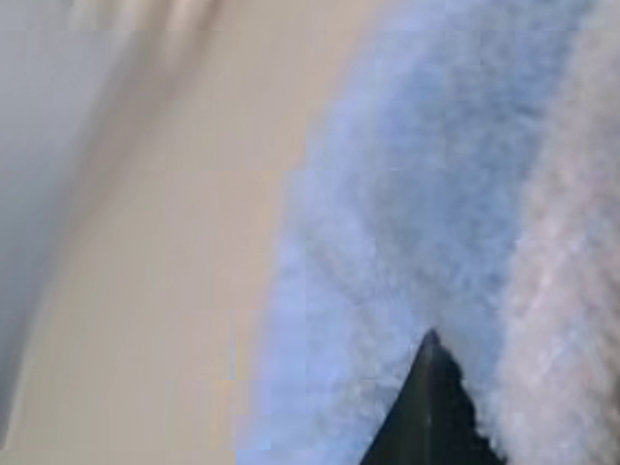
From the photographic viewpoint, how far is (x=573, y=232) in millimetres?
64

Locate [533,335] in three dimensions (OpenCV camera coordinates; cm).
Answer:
(1.7, 0.8, 6.5)

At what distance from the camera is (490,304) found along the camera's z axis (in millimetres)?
67

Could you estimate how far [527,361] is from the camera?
6.4cm

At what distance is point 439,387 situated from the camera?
0.066 m

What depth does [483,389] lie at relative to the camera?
65 mm

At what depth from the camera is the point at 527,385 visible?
0.209 ft

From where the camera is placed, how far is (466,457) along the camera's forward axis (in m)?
0.062

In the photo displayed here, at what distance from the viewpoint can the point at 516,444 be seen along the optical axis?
6.3 cm

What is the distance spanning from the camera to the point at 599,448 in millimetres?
61
